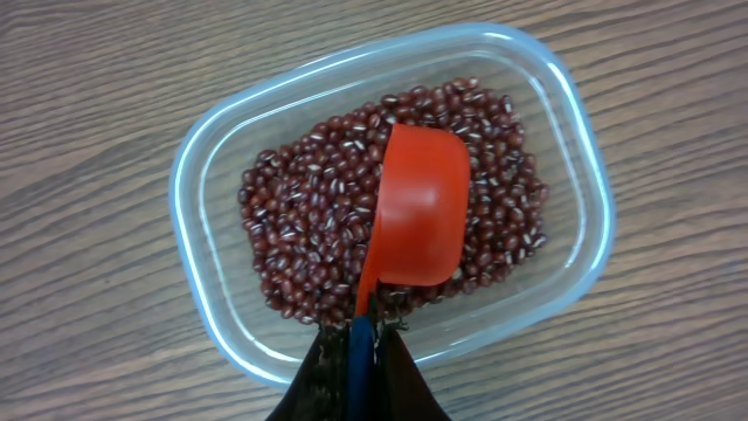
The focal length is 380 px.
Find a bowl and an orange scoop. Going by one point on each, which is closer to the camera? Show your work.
Bowl: pixel (458, 53), depth ~ 14.9 cm
Orange scoop: pixel (414, 253), depth ~ 12.3 cm
Comparison: 12.3 < 14.9
Answer: orange scoop
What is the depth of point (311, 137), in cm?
17.2
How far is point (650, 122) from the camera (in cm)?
21.5
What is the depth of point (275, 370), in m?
0.14
